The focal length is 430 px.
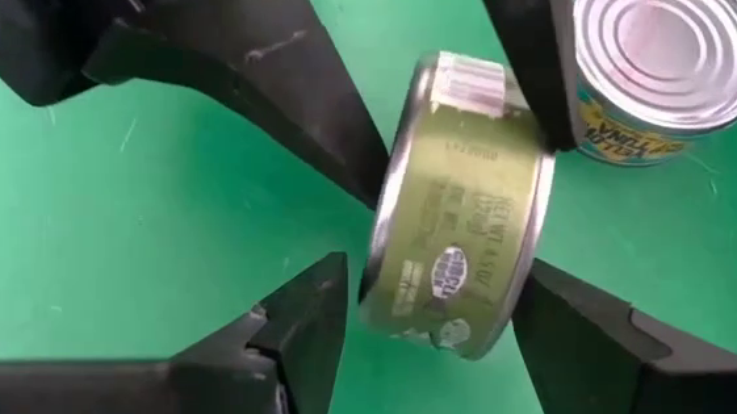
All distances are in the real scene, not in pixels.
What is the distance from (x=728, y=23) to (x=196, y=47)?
7.74 inches

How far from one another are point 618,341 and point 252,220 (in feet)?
0.448

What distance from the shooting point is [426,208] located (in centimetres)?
8.7

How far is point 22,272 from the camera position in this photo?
0.163 meters

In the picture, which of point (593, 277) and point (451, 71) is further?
point (593, 277)

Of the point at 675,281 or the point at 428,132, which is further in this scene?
the point at 675,281

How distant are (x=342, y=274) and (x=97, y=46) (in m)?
0.071

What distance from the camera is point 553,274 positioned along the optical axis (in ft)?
0.290

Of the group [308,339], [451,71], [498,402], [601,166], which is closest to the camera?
[308,339]

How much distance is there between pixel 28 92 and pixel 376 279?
10.0cm

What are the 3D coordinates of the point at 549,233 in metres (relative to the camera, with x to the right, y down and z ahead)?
(0.074, 0.011, 0.171)

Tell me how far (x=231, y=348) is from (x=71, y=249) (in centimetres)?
14.0

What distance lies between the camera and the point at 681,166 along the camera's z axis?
180 mm

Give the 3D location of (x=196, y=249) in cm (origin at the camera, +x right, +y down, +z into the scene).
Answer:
(-6.6, 1.6, 16.7)

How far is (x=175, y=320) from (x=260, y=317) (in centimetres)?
10.6

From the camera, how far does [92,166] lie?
175 millimetres

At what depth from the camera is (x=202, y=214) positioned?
170 millimetres

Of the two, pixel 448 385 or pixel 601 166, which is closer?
pixel 448 385

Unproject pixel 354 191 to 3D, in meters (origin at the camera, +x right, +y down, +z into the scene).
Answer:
(-0.004, -0.004, 0.111)

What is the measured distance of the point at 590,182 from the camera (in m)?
0.177

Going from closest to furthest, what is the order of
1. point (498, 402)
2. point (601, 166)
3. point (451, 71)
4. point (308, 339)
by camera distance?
1. point (308, 339)
2. point (451, 71)
3. point (498, 402)
4. point (601, 166)

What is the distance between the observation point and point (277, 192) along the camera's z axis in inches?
6.83

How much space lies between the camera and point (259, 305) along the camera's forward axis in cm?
7.6
